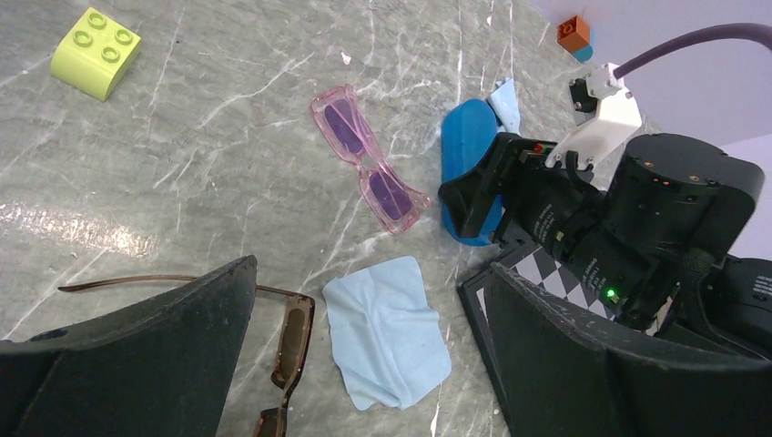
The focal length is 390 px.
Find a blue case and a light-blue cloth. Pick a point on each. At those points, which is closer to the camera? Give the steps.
Blue case: pixel (470, 120), depth ≈ 41.8 cm
Light-blue cloth: pixel (390, 350), depth ≈ 35.8 cm
Comparison: 35.8 < 41.8
Closer to the camera: light-blue cloth
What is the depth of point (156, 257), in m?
0.27
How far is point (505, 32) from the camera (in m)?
0.54
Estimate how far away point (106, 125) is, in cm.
26.3
